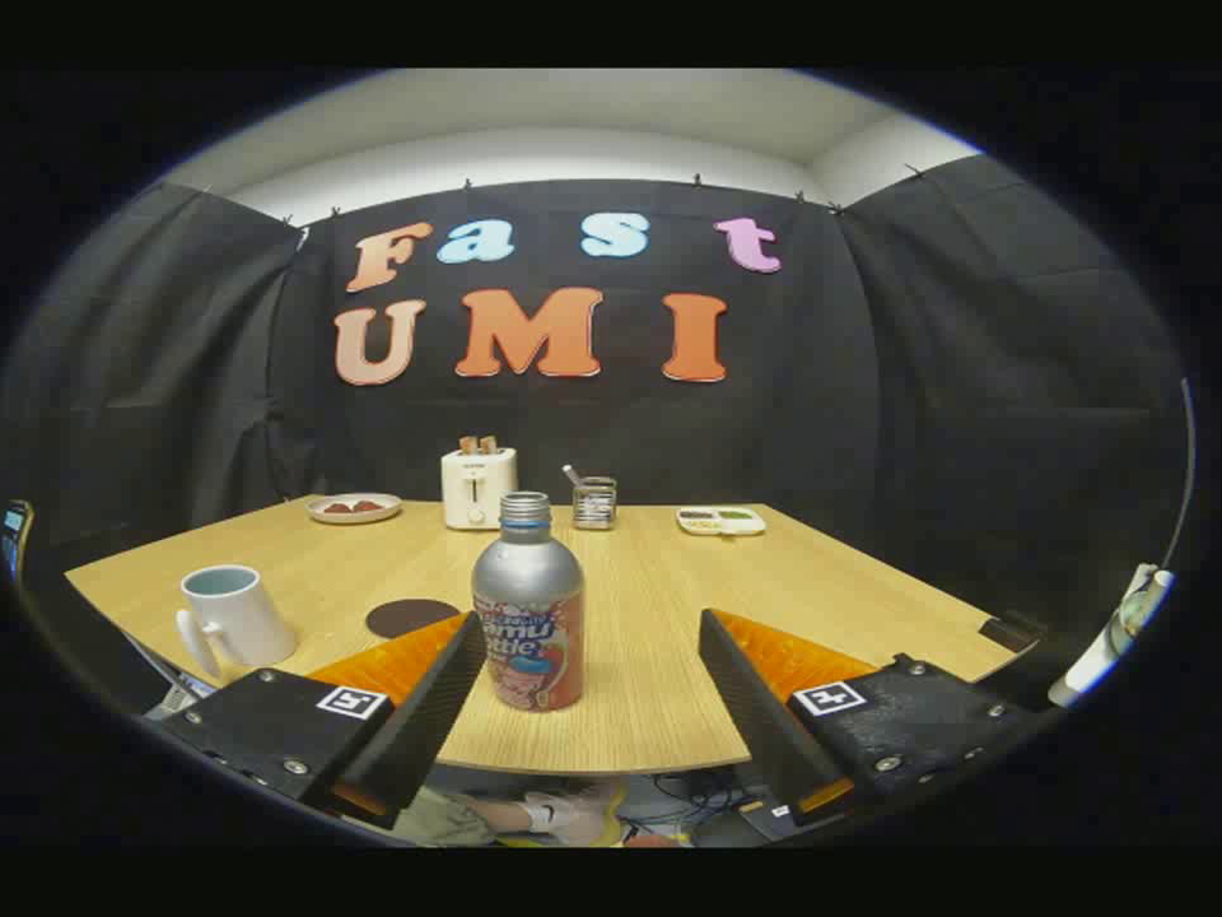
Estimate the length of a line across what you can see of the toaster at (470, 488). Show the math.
True size ≈ 13.0 cm
Edge pixels: (442, 488), (516, 488)
Size in pixels = 516 − 442 = 74 px
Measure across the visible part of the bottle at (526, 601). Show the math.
True size ≈ 5.7 cm
Edge pixels: (475, 601), (582, 601)
Size in pixels = 582 − 475 = 107 px
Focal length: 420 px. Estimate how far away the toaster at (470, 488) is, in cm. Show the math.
Depth = focal length × true size ÷ size in pixels = 420 × 13.0 ÷ 74 = 73.8 cm
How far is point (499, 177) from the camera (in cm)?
80.7
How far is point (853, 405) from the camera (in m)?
0.859
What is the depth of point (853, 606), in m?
0.365
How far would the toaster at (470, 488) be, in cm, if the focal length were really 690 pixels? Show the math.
Depth = focal length × true size ÷ size in pixels = 690 × 13.0 ÷ 74 = 121.2 cm
